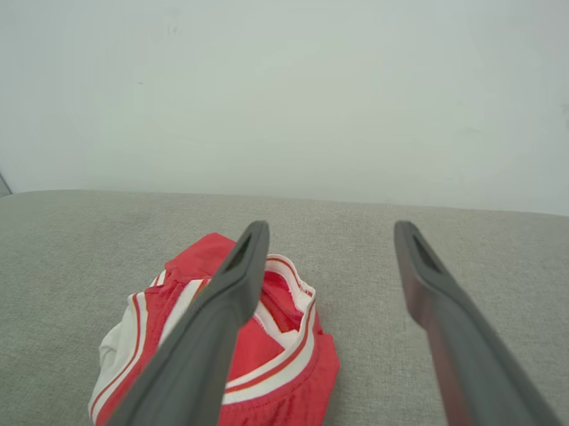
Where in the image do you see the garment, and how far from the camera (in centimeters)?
(277,370), 18.8 centimeters

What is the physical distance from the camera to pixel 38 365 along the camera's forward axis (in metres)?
0.290

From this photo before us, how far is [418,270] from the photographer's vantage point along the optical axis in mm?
80

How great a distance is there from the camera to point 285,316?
0.282 m

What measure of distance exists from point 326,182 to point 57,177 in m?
0.723

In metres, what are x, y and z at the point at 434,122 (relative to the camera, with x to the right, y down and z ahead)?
(0.278, -0.169, 0.551)

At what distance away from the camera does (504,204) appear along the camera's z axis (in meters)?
0.589

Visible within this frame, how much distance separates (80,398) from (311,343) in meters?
0.191

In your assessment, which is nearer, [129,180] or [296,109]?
[296,109]

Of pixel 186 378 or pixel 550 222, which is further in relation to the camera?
pixel 550 222

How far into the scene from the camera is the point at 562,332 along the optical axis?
0.806 ft

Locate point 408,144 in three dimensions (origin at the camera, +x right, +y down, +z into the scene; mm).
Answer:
(241, -135, 586)

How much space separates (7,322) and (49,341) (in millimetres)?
66

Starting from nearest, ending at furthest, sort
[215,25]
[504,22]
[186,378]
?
[186,378]
[504,22]
[215,25]

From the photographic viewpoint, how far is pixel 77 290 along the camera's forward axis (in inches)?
14.29

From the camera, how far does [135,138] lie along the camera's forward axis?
0.755 metres

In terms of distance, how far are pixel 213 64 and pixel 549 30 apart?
1.909ft

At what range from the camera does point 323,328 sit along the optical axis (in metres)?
0.279
